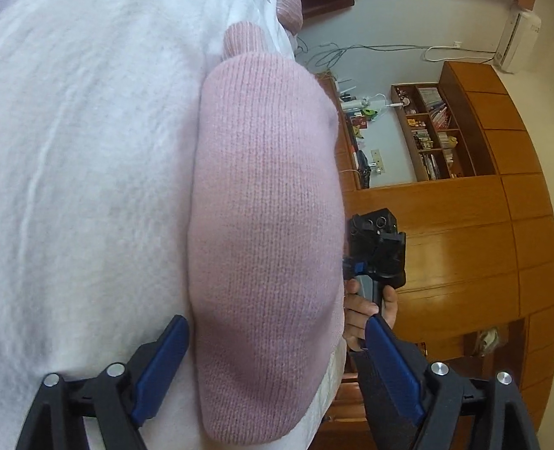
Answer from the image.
[request] Range to the point at 437,167 in m? Round it.
[reply] Around 1.9m
[request] In terms of depth, which comes first from the camera: the point at 449,148 or the point at 400,128?
[reply] The point at 449,148
[request] Tell me the distance from the camera to the point at 423,122. Measure in m. Round it.
[reply] Around 2.1m
[request] Camera-to-point at 370,136 range in m? Round it.
[reply] Around 2.4m
[request] Distance of the point at 423,60 from the lens in m? Round it.
[reply] Around 1.7m
[request] Next, the distance between the point at 400,128 and the point at 449,148. Measure in m. Round it.
[reply] Around 0.6m
[request] I'd like the distance from the camera to the point at 392,105. Measure in m. Round it.
[reply] Around 2.1m
